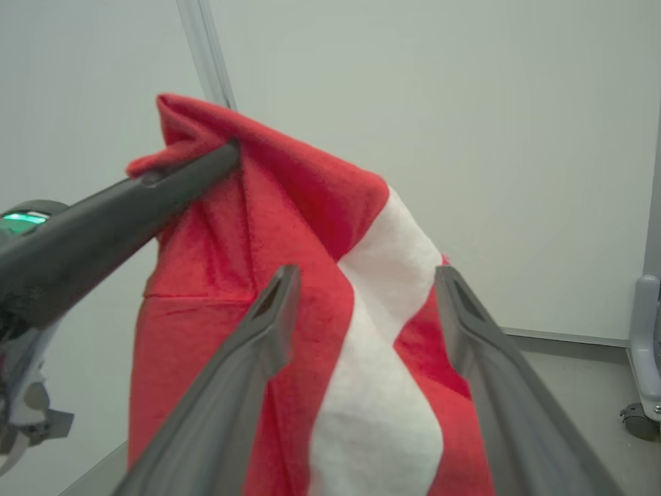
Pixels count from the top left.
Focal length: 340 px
range the surface at (370, 58) to the surface at (318, 81): 14.5 cm.
the surface at (248, 373) z-depth: 7.3 cm.
the surface at (202, 212) observed depth: 12.2 cm.
true distance the surface at (348, 283) to the surface at (339, 32): 78.7 cm.
the surface at (339, 32) distance to camera: 74.1 cm.
